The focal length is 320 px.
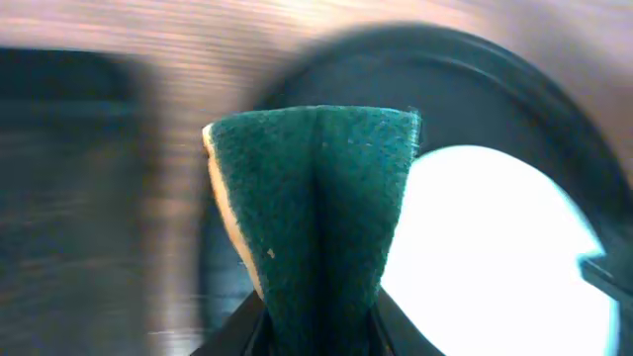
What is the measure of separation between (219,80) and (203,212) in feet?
0.310

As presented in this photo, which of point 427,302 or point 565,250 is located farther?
point 565,250

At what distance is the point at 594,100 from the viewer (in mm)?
324

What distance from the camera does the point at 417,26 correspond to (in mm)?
286

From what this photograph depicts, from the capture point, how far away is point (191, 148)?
0.212m

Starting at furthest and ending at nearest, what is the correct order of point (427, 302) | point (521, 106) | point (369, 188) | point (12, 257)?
point (521, 106)
point (427, 302)
point (12, 257)
point (369, 188)

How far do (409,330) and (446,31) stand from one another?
296 mm

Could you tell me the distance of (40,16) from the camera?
209 millimetres

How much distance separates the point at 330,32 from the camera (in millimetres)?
263

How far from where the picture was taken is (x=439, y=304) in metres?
0.221

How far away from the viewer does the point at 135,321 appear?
180mm

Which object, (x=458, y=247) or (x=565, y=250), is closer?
(x=458, y=247)

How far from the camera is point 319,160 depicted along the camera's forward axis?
0.077 metres

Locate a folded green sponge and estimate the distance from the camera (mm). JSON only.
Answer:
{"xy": [316, 218], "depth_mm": 76}

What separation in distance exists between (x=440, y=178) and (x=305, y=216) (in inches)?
7.88

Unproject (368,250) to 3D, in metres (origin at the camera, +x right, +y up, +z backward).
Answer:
(0.011, -0.016, -0.072)

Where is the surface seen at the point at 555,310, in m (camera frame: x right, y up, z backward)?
(0.182, -0.101, -0.245)

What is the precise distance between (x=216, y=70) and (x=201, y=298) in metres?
0.154
